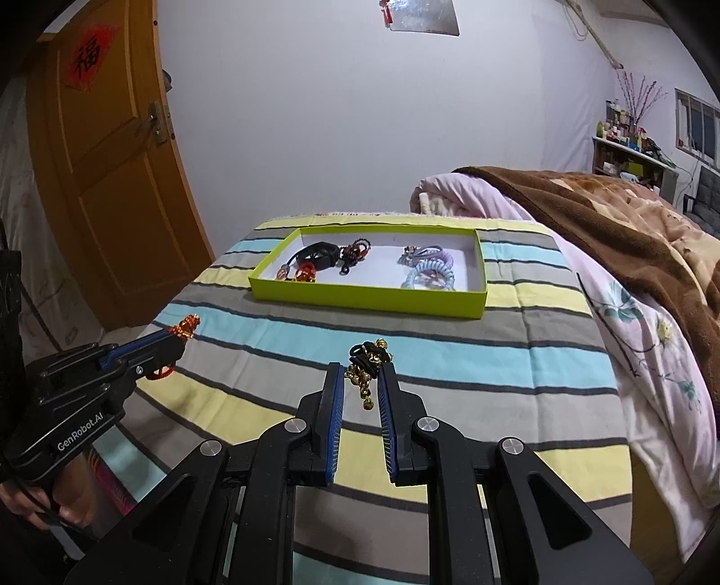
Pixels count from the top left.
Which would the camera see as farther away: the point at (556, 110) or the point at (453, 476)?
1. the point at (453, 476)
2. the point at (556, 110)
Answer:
2.
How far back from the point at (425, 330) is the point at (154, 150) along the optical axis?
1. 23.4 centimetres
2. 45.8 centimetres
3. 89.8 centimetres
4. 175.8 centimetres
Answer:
2.
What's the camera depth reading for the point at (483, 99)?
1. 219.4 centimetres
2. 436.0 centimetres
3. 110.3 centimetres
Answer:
3.
